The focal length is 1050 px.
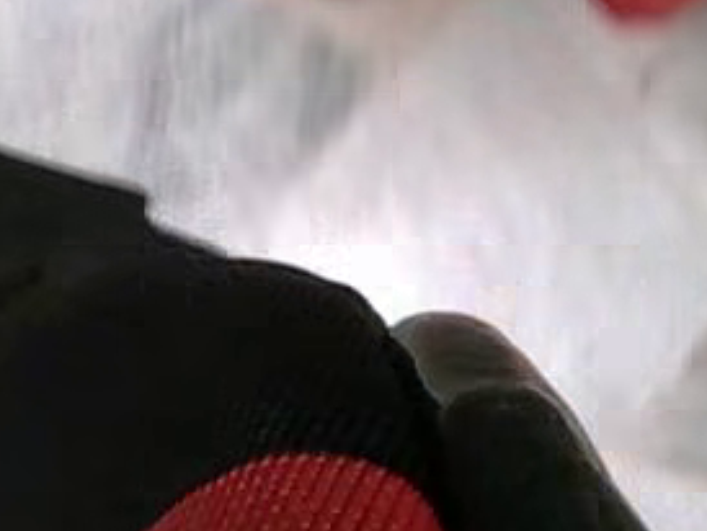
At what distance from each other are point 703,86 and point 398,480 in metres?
0.884

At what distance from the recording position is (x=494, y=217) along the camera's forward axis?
0.794m

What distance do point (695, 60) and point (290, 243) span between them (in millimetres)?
384

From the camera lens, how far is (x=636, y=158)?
850mm

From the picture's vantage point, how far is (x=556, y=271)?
31.60 inches

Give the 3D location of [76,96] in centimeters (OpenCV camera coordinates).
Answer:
(-18.8, -11.4, 70.3)

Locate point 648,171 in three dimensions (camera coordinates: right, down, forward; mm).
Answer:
(227, -70, 852)

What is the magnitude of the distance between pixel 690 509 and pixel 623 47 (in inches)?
14.30

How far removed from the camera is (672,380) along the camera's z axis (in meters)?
0.819

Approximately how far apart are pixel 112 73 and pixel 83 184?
0.081 meters

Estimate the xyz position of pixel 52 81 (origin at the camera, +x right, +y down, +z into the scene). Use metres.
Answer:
(-0.204, -0.124, 0.700)

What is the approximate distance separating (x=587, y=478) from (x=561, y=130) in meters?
0.787

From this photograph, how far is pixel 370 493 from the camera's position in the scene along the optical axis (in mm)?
59

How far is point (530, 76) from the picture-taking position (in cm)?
83.3

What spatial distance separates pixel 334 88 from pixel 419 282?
0.499ft

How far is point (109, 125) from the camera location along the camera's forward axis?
0.705 m

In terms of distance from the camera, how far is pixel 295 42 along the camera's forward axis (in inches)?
30.09

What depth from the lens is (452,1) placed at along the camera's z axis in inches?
32.38
